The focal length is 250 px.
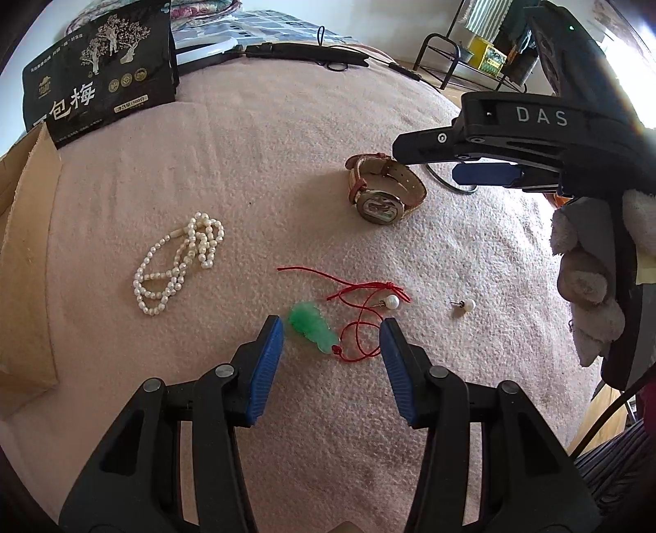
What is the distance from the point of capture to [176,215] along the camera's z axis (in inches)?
5.72

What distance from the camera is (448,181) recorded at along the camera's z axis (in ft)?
0.719

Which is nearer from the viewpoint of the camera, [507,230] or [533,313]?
[533,313]

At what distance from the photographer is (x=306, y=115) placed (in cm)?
22.8

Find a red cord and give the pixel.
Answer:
[370, 285]

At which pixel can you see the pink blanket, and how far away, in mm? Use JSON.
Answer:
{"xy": [267, 164], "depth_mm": 181}

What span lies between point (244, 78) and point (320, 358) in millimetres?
342

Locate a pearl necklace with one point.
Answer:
[176, 267]

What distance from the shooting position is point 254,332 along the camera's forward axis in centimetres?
12.3

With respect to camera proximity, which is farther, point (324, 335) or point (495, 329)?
point (495, 329)

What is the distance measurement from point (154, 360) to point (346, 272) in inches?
4.80

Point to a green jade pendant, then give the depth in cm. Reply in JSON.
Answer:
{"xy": [314, 328], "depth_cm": 13.0}

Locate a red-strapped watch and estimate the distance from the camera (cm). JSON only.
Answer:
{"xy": [383, 193], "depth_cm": 16.0}

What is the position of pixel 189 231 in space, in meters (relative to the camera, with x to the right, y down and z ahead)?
(-0.084, -0.017, 0.135)

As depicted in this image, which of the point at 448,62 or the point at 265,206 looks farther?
the point at 448,62

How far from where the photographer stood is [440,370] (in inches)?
2.88

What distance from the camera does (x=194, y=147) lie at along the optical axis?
179mm

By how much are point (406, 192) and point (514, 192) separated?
0.619ft

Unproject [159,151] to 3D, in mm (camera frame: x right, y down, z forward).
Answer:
(-149, -94, 171)

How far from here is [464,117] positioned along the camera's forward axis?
0.248ft

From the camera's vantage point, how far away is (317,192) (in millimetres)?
176

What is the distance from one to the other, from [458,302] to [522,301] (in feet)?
0.272
